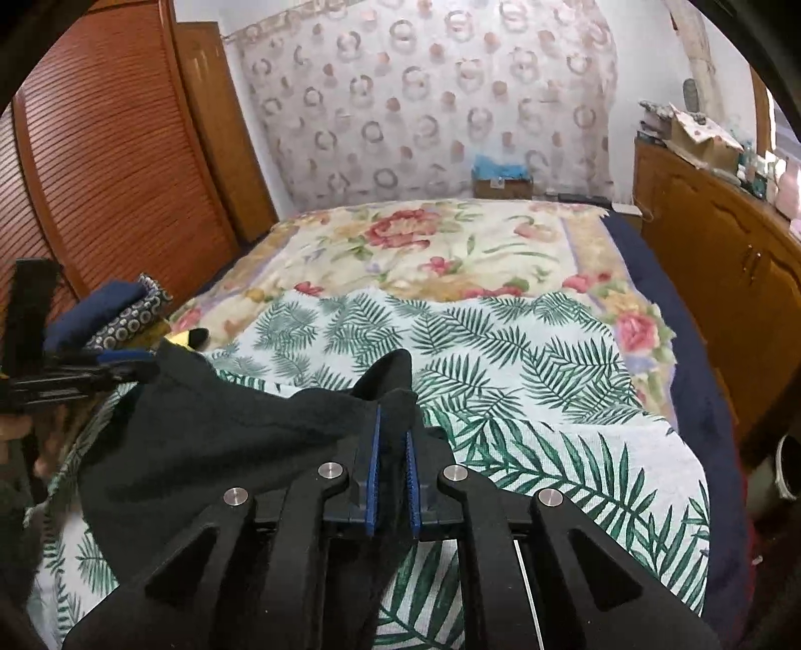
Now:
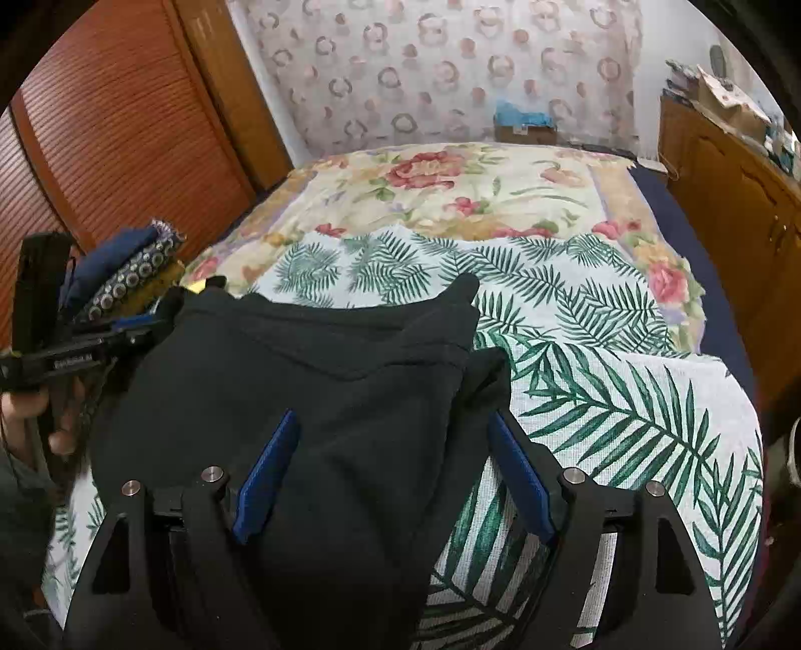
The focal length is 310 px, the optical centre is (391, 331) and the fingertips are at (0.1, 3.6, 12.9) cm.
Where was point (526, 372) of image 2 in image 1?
[464, 445]
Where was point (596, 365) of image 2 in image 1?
[529, 437]
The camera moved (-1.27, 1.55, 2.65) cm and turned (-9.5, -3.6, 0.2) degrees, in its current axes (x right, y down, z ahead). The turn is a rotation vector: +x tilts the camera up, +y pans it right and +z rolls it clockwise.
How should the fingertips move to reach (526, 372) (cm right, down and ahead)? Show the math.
Match in image 1: (464, 445)
Lens distortion: too large to triangulate
Depth ≈ 12.7 cm
Right of the camera ≈ 6.0 cm
Down from the camera ≈ 1.8 cm
From the fingertips = (right, down, depth) − fingertips = (6.0, 1.8, 12.7) − (0.1, 3.6, 12.9) = (5.9, -1.8, -0.2) cm
Between the fingers? no
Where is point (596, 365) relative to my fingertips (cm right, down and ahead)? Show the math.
Match in image 1: (529, 437)
Lens distortion: too large to triangulate
Depth ≈ 11.8 cm
Right of the camera ≈ 9.3 cm
Down from the camera ≈ 1.6 cm
From the fingertips = (right, down, depth) − fingertips = (9.3, 1.6, 11.8) − (0.1, 3.6, 12.9) = (9.2, -2.0, -1.1) cm
Between the fingers? no
